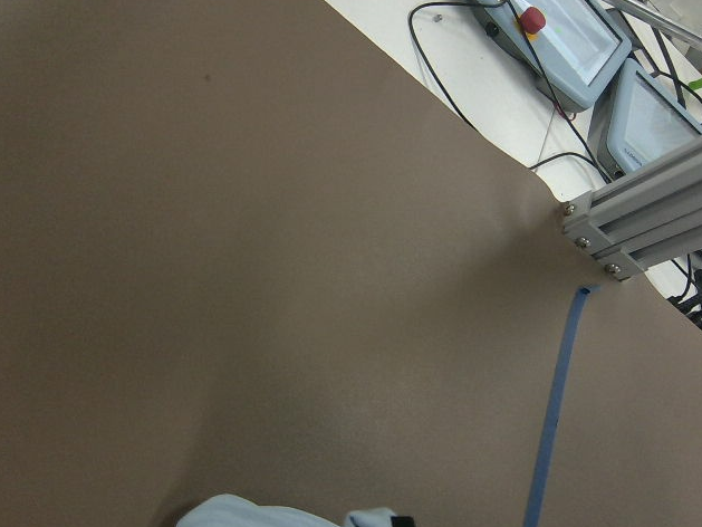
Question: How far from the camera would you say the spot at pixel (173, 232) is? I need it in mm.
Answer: Roughly 243 millimetres from the viewpoint.

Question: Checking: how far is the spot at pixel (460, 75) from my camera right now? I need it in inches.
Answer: That's 22.7 inches.

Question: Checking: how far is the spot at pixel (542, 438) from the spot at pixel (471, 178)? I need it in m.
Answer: Approximately 0.174 metres.

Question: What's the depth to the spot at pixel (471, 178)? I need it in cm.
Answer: Looks like 36.0 centimetres.

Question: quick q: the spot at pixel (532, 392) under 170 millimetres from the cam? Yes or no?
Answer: No.

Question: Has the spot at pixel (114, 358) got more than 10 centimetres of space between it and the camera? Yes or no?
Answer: Yes.

